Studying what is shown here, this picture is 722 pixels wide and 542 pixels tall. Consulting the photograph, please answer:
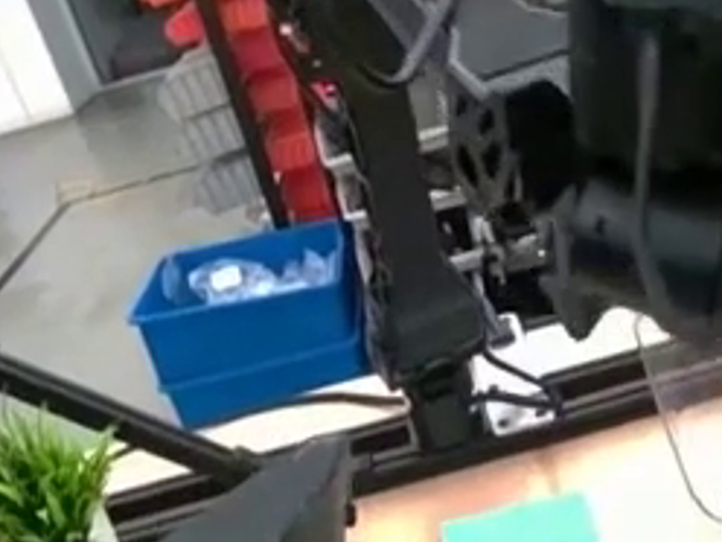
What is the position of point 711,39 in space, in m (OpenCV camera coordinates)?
(0.087, -0.057, 0.227)

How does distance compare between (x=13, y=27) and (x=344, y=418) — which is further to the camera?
(x=13, y=27)

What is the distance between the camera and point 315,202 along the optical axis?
9.289ft

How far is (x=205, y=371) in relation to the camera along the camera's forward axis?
244.9cm

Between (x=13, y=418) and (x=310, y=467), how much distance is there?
2.165 ft

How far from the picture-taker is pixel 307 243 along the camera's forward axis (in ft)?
8.72

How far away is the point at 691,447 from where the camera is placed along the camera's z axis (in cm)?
67.1

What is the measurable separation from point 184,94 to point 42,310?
1.30m

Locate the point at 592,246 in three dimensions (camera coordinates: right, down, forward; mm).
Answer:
(72, -7, 284)

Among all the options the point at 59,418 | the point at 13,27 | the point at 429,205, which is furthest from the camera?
the point at 13,27

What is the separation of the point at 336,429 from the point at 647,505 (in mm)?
291

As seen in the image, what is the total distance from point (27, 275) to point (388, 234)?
150.92 inches

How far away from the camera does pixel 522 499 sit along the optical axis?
68.1 centimetres

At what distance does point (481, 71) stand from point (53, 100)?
6.09m

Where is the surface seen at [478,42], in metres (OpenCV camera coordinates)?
(0.046, -0.088, 0.361)

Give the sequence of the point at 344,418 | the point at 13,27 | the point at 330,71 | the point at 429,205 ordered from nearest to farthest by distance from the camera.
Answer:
the point at 330,71 → the point at 429,205 → the point at 344,418 → the point at 13,27

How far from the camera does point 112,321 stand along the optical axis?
3.42 m

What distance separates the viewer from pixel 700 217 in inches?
10.47

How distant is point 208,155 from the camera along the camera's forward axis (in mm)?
2969

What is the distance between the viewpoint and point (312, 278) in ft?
7.99

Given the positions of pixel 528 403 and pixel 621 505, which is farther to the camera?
pixel 528 403

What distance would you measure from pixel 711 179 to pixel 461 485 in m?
0.49

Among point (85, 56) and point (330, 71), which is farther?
point (85, 56)
